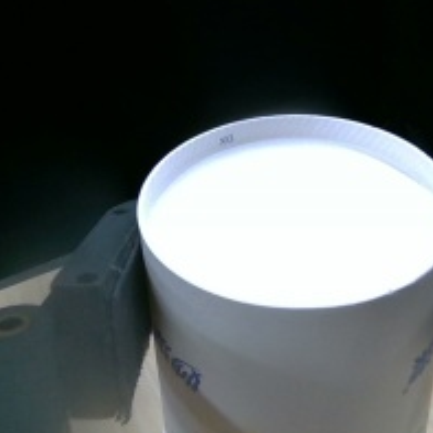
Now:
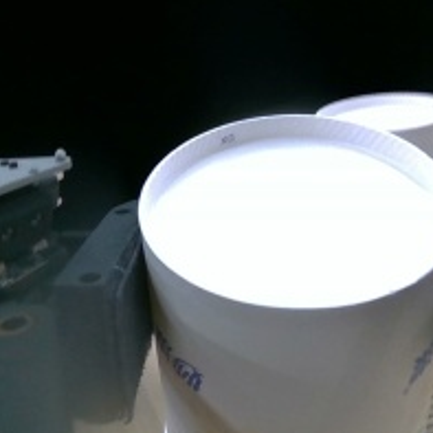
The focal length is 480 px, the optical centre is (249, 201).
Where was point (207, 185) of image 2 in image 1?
moved
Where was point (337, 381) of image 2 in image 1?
moved
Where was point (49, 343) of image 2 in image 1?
on the gripper
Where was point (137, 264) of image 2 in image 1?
on the gripper
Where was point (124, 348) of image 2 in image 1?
on the gripper
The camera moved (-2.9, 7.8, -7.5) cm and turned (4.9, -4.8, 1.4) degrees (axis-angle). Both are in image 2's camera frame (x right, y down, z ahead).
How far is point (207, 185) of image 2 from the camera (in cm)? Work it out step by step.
In image 1: it moved, so can't triangulate
Depth: about 9.1 cm
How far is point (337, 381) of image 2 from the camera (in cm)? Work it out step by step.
In image 1: it moved, so can't triangulate
Depth: about 7.0 cm
